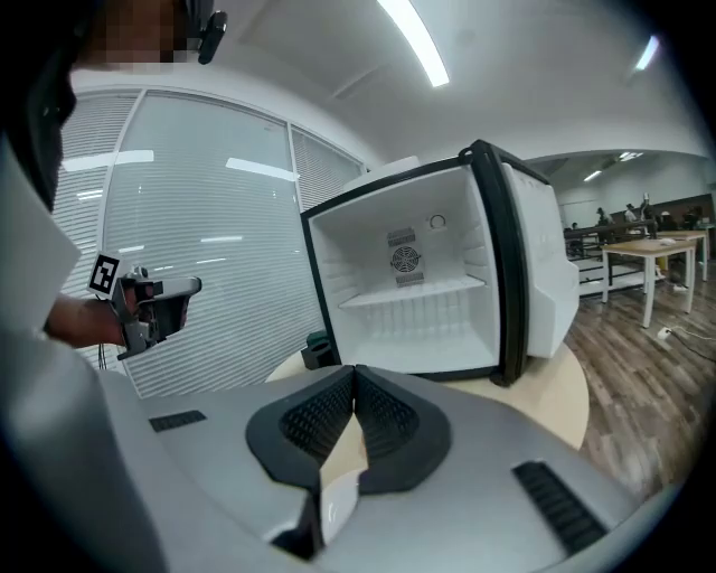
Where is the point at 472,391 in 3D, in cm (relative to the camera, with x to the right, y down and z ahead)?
(25.6, 23.9, 29.6)

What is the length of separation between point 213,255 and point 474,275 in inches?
39.95

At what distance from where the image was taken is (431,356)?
0.40 meters

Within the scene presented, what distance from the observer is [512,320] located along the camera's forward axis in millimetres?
243

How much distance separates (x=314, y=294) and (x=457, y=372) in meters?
0.94

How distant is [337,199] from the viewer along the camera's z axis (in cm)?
36.7

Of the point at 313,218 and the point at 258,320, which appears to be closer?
the point at 313,218

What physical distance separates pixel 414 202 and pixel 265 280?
31.89 inches

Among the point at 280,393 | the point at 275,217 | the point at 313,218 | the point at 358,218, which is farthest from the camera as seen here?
the point at 275,217

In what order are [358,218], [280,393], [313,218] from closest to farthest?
[280,393]
[313,218]
[358,218]

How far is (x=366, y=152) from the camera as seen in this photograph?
197.2 centimetres

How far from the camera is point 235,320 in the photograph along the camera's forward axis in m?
0.70

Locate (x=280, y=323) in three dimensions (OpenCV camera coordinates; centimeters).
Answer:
(-43.1, 22.4, 88.4)

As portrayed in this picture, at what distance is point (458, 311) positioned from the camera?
493 mm

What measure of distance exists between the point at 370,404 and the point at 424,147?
3.32 metres

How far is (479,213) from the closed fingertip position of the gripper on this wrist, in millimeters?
343

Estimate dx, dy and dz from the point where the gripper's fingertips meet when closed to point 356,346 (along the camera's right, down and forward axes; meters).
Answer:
(0.003, 0.137, 0.388)

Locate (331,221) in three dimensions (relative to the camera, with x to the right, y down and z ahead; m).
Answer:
(-0.068, -0.165, 0.426)

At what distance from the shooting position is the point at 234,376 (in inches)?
25.15

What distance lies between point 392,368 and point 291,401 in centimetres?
38.3

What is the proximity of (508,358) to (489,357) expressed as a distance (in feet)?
0.17

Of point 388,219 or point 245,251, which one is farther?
point 245,251

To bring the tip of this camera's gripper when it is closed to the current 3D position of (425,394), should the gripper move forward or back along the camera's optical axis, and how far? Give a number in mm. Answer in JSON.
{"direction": "back", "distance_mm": 38}

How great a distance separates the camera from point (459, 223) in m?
0.41

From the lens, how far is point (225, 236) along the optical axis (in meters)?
0.70

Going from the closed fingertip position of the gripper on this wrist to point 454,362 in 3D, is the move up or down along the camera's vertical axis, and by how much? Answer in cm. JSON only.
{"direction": "down", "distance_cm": 12.9}

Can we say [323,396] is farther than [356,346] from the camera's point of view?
No
